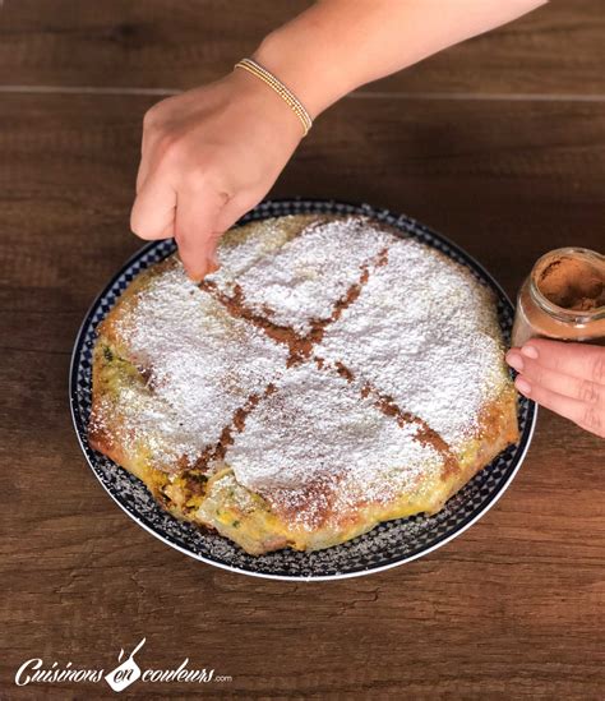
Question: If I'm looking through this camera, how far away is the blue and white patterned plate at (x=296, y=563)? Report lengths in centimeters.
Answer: 78.7 centimetres.

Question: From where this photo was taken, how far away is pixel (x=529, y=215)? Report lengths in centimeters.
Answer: 97.7 centimetres.

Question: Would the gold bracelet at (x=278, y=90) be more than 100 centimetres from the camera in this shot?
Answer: Nope.

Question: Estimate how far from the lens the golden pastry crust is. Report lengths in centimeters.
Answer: 82.1 centimetres.

